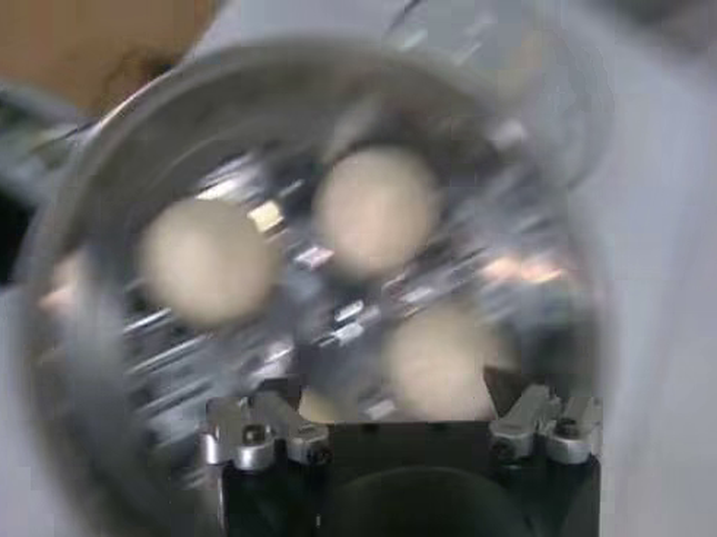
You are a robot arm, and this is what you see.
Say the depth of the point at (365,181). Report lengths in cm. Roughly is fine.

30 centimeters, roughly.

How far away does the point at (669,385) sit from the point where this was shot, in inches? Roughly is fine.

Its depth is about 20 inches.

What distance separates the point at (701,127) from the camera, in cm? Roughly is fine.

Looks like 63 centimeters.

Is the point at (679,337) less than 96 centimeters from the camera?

yes

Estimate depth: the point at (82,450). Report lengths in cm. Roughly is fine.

Roughly 24 centimeters from the viewpoint.

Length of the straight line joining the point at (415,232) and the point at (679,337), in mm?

Around 423 millimeters, point to point.

